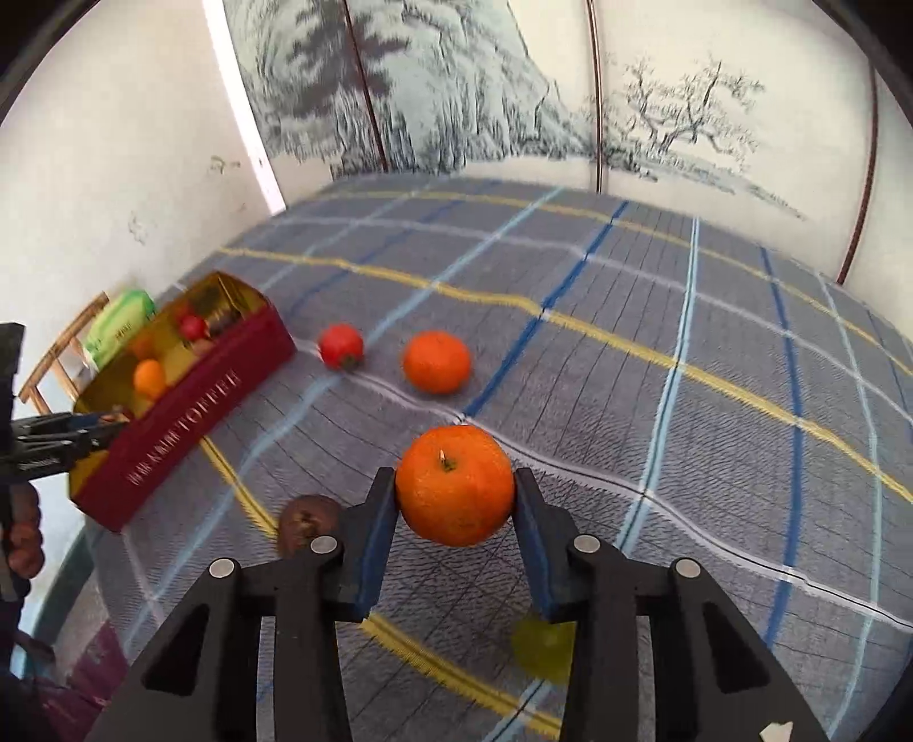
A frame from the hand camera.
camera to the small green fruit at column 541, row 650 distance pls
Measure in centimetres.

9 cm

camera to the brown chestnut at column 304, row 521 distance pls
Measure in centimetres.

14 cm

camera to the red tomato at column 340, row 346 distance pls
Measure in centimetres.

22 cm

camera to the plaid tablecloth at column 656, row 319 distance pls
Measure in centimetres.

23 cm

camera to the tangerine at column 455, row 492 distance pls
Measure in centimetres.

10 cm

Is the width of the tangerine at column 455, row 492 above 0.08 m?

No

